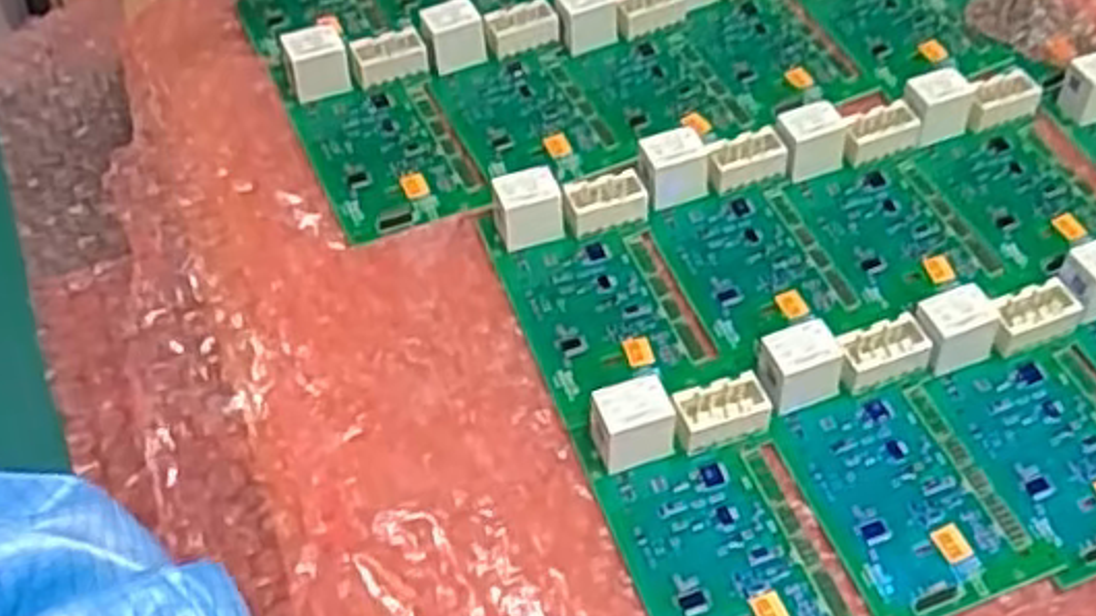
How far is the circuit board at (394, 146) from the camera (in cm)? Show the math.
Edges: (325, 26), (420, 224)
True size ≈ 8.4 cm
Apparent size = √((420 - 325)² + (224 - 26)²) = 220 px
Focal length ≈ 1170 px
Distance = focal length × true size / apparent size = 1170 × 8.4 / 220 = 44.7 cm
